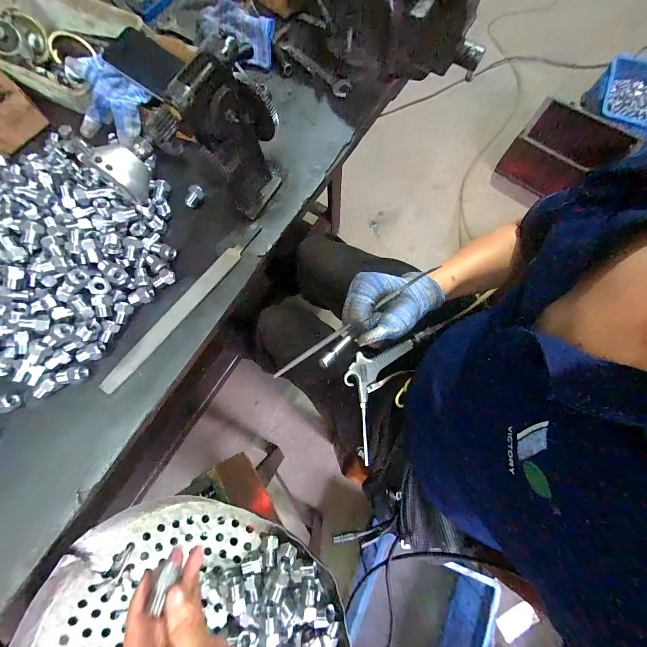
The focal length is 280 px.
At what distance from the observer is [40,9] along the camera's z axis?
1.649 ft

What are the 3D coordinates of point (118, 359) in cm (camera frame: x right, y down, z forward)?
(-27.3, 4.8, 37.6)

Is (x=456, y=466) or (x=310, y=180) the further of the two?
(x=310, y=180)

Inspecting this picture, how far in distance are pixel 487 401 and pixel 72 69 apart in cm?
74.3

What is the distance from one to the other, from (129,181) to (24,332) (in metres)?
0.27

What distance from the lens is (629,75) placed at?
113.6cm

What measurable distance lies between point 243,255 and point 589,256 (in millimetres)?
445

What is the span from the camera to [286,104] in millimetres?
497

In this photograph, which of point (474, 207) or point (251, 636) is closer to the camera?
point (251, 636)

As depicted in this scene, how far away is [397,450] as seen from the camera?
436 millimetres

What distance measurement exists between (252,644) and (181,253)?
1.654ft

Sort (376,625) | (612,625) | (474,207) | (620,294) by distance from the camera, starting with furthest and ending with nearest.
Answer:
(474,207) > (376,625) > (612,625) > (620,294)

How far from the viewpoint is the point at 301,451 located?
35.96 inches

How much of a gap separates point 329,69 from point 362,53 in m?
0.07

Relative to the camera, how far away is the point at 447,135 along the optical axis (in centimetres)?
121.5

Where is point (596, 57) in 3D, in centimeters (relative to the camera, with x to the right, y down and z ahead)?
(162.2, -157.9, 168.0)

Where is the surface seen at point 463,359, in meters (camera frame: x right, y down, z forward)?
(0.209, 0.054, 0.421)

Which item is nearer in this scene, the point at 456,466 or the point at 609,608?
the point at 609,608

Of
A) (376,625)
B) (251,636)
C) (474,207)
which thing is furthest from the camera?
(474,207)

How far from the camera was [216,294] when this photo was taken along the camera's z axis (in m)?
0.41

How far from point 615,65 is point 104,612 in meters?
2.15

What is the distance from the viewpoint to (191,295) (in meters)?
0.40

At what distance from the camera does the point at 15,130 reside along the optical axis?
47.3 cm
